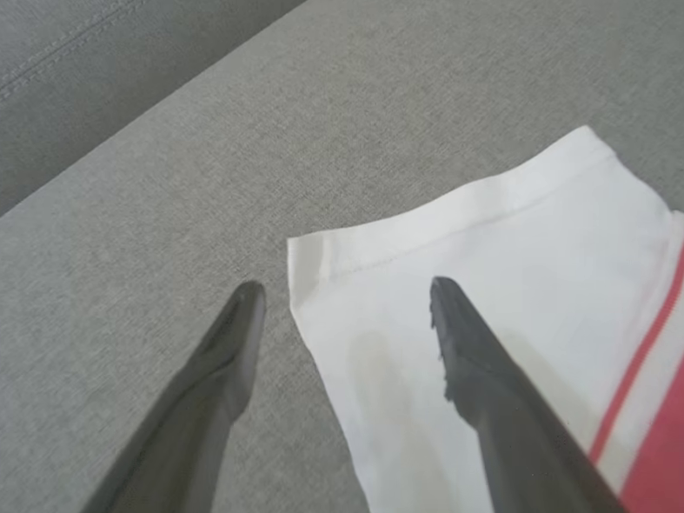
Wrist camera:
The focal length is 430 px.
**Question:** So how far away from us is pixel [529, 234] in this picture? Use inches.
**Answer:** 6.2 in.

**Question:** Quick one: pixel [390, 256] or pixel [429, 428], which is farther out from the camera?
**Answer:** Pixel [390, 256].

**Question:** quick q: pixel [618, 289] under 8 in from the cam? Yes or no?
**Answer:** Yes.

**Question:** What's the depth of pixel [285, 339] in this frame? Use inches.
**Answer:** 6.0 in.

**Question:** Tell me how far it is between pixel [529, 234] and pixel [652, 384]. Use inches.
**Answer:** 2.5 in.

